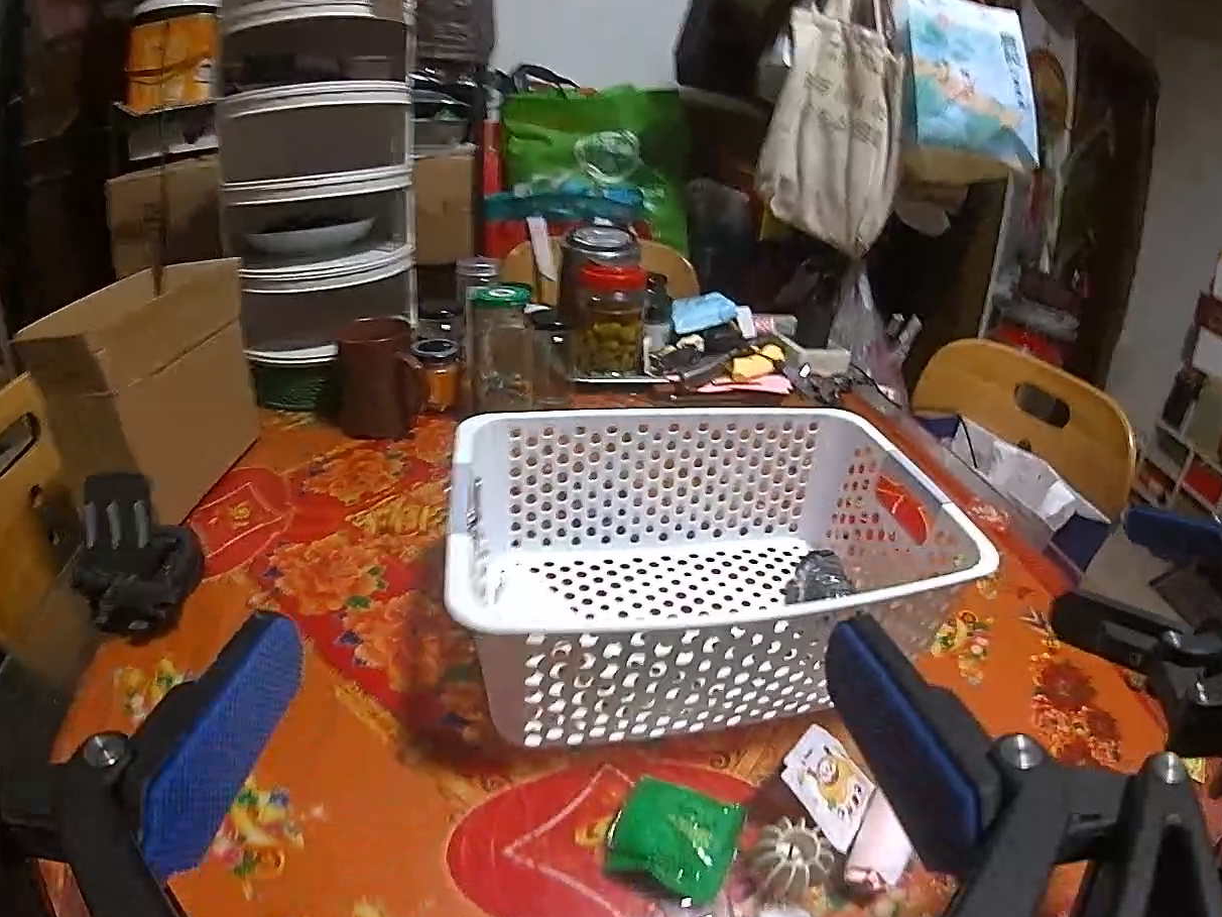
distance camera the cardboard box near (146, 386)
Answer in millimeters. That's 422 millimeters.
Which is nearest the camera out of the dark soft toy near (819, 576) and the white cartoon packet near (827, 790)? The white cartoon packet is closest.
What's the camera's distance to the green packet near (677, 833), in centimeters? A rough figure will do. About 26 centimeters from the camera.
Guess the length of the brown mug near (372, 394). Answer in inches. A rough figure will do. I'd guess 5 inches.
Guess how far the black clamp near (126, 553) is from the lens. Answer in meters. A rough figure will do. 0.36 meters.
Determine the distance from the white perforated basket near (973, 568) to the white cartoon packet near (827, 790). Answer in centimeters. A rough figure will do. It comes to 14 centimeters.
